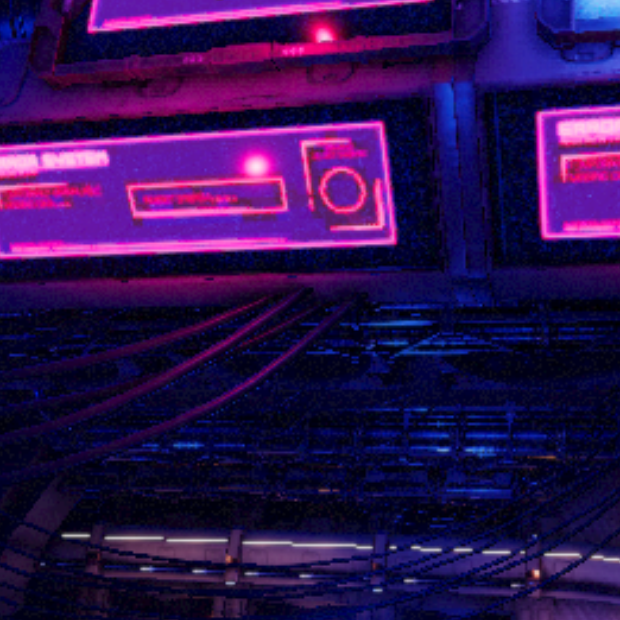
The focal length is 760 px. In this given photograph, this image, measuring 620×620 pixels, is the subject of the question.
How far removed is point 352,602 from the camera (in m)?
24.6

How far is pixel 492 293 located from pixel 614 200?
1284mm

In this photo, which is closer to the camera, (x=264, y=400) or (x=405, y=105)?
(x=405, y=105)

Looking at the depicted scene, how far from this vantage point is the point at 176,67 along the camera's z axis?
630cm

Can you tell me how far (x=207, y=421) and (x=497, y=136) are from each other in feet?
52.7

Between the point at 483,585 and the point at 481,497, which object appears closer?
the point at 481,497

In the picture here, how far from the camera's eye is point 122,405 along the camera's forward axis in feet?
22.6

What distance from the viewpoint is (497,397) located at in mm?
21184

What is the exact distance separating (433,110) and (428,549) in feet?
65.8

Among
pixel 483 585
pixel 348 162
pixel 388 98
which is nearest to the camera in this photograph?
pixel 388 98

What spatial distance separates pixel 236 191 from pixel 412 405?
1194 centimetres

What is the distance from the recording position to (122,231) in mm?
7193

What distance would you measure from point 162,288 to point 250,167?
1446 mm

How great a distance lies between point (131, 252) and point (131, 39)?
1.80 metres

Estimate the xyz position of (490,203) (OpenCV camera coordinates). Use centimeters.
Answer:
(143, -84, 581)

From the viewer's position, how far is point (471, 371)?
16600 mm

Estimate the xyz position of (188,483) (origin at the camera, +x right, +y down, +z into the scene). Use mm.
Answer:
(-3532, 5434, 25040)

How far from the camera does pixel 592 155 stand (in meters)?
5.50

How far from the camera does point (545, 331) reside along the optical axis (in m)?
9.63

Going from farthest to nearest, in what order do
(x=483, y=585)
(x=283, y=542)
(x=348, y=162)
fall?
(x=283, y=542) → (x=483, y=585) → (x=348, y=162)

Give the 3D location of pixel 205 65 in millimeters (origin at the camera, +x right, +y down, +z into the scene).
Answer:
(-743, -1890, 6208)

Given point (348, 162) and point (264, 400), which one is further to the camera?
point (264, 400)

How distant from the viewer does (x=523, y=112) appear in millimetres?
5594
